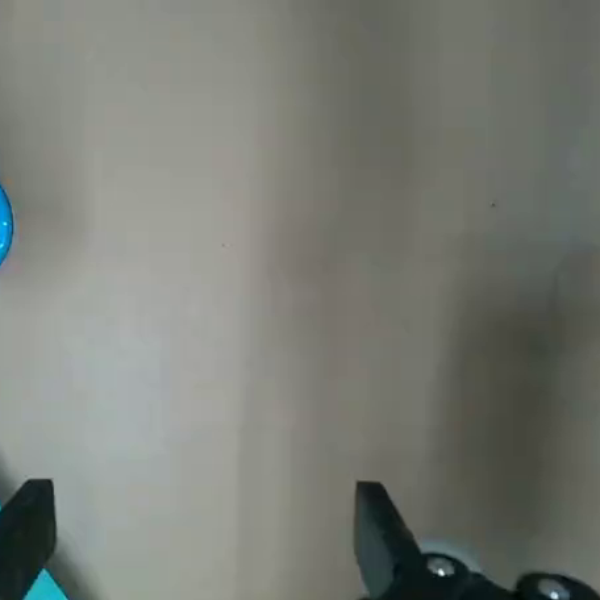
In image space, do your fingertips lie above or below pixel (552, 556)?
Above.
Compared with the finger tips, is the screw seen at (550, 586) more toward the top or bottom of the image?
Bottom.
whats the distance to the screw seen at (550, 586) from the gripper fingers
Roughly 92 millimeters.
